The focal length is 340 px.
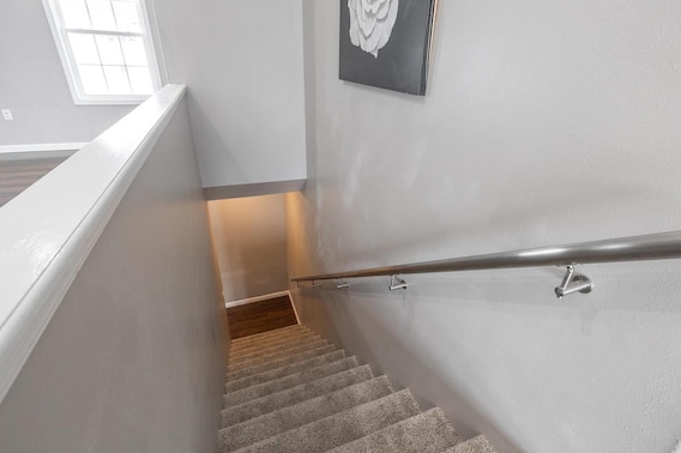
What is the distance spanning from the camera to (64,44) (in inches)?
157

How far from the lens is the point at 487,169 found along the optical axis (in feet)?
3.25

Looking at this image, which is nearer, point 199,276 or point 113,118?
point 199,276

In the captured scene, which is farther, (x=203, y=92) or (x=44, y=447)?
(x=203, y=92)

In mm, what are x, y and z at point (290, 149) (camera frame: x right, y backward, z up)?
(-495, -3413, 778)

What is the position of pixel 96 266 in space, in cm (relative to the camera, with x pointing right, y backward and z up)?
(-47, -66, -8)

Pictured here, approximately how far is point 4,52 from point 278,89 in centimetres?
333

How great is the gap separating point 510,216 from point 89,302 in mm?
981

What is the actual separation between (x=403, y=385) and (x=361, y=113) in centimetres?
145

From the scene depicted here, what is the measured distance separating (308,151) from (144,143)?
2324mm

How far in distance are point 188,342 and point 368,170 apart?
1.22 meters

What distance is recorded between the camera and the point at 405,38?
123cm

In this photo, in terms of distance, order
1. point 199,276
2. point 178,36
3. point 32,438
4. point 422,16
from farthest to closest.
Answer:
1. point 178,36
2. point 199,276
3. point 422,16
4. point 32,438

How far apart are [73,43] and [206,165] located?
2.60 meters

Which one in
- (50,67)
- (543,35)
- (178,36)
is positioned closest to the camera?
(543,35)

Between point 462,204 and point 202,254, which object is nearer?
point 462,204

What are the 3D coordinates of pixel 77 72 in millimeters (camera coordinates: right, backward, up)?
(-3156, -4147, 1854)

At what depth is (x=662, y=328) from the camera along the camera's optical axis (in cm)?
59

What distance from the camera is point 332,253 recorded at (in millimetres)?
2992

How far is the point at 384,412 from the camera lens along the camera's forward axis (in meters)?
1.59

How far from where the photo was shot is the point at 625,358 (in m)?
0.66

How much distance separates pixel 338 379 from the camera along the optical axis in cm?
211

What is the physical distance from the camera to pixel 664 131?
1.82ft
